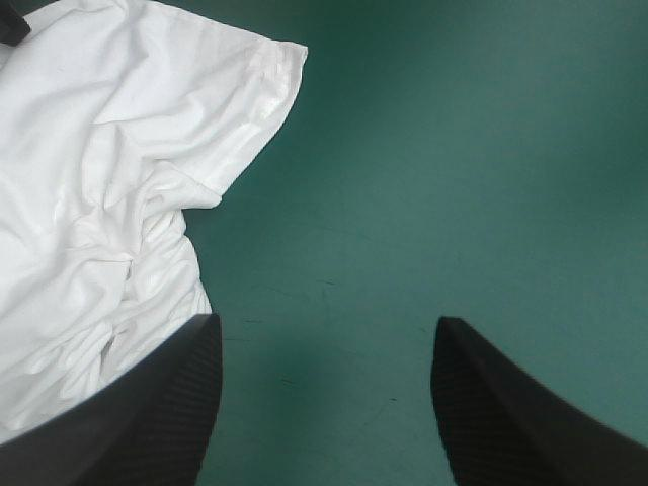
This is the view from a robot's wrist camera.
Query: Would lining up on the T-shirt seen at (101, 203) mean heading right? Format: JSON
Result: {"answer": false}
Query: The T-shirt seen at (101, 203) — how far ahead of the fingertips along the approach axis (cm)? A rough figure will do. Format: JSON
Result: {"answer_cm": 24}
